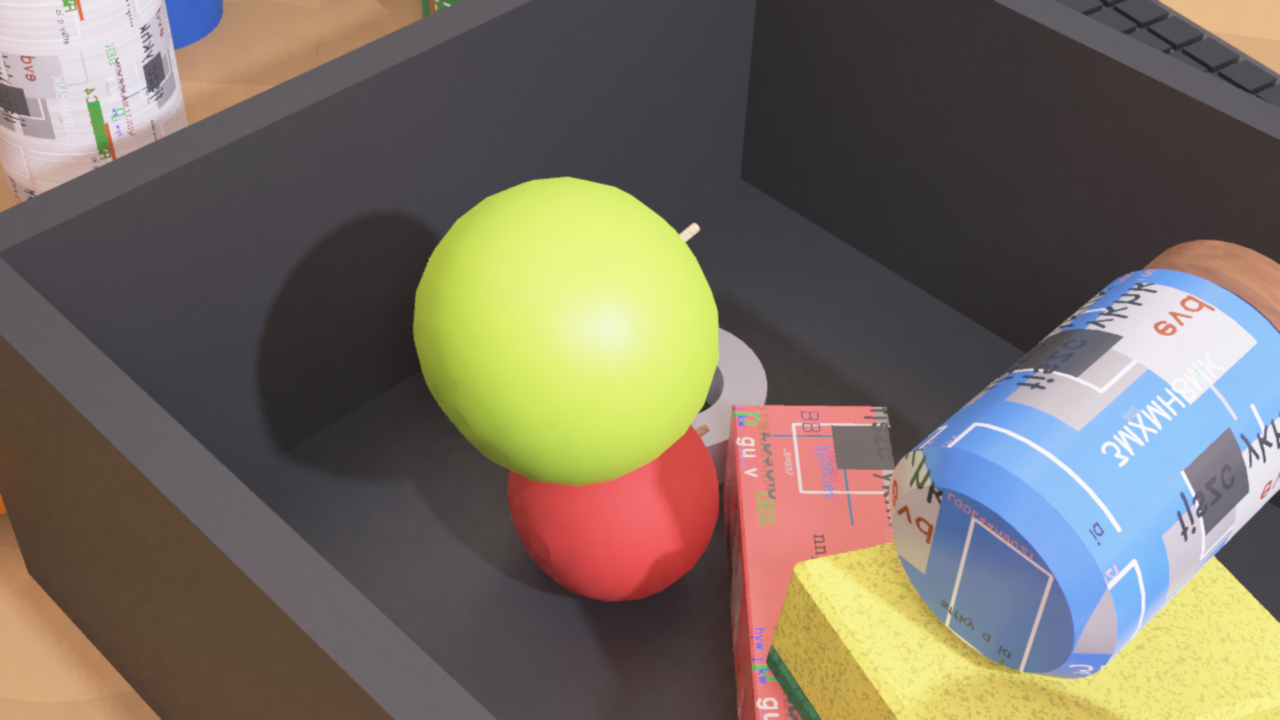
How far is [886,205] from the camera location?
56.6 cm

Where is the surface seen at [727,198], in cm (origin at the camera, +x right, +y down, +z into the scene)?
(3.2, -5.9, 60.8)

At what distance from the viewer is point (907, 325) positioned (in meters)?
0.560

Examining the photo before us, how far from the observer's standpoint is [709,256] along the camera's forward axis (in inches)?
22.97

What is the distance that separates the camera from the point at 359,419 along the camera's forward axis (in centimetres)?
52.0

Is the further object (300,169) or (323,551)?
(323,551)

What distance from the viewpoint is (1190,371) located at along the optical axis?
1.150 ft

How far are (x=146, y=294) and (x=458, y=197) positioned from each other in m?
0.108

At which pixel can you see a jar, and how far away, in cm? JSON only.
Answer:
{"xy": [1101, 464], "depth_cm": 33.5}

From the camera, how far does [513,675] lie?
1.480ft

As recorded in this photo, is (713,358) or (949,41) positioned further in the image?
(949,41)

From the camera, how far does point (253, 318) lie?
0.468 meters

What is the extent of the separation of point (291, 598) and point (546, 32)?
230mm

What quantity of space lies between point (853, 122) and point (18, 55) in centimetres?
27.6

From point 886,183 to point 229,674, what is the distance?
0.291m

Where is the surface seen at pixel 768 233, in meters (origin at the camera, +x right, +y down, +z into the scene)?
(0.046, -0.045, 0.594)

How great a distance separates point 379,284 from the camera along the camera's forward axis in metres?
0.500

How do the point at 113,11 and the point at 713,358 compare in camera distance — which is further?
the point at 113,11
